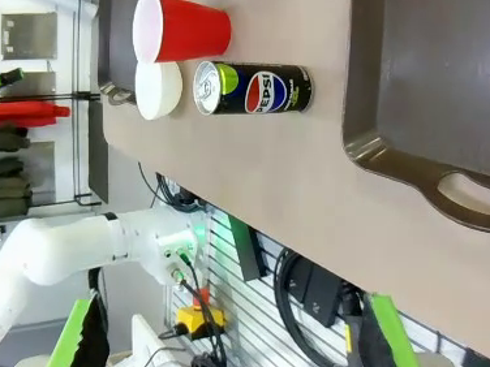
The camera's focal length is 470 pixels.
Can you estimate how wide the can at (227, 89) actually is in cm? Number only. 4.7
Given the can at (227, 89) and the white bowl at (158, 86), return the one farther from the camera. white bowl
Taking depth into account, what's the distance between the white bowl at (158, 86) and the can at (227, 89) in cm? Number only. 32.7
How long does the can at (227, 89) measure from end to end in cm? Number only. 12.2
